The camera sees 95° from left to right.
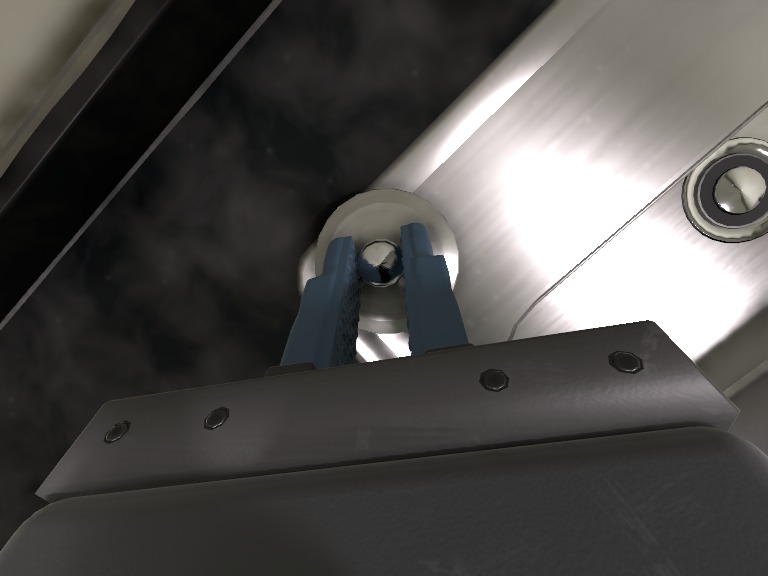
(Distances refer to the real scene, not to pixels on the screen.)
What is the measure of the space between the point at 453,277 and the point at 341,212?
59mm

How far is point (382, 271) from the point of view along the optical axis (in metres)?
0.141

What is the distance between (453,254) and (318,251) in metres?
0.063

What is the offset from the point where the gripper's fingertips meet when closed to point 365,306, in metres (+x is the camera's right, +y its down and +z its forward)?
(-0.007, 0.025, 0.011)

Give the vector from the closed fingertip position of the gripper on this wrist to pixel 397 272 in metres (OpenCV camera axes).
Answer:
(0.007, 0.010, -0.011)

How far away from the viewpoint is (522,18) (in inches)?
6.31

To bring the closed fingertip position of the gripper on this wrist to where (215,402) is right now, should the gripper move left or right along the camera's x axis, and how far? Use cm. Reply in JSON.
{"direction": "left", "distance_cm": 3.1}

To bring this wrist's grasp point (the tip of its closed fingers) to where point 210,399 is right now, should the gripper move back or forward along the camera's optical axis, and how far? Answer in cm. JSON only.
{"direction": "back", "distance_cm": 8.3}

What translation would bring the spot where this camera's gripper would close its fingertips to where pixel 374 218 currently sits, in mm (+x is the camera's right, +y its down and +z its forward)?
(-3, -15, 6)

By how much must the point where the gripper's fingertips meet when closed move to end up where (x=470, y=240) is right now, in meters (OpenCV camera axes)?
(0.043, -0.007, 0.018)

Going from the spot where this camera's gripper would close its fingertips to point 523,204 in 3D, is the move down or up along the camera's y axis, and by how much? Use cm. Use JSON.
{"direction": "up", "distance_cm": 2.3}

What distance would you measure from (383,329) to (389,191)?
64 millimetres

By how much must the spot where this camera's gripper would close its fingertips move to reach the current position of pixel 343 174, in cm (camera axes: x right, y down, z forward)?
(-1.9, -4.1, 2.4)

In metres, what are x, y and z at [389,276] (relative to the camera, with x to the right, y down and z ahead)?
(0.002, -0.005, 0.141)

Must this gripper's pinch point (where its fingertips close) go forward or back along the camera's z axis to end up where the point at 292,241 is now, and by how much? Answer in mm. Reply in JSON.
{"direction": "forward", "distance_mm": 30}

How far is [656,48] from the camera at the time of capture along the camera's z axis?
0.154m

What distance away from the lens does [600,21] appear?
0.155m

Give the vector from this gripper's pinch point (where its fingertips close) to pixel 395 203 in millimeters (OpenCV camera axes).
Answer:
(7, -22, 5)

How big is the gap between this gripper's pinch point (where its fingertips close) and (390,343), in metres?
0.053

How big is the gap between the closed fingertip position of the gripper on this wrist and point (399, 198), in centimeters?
2.6
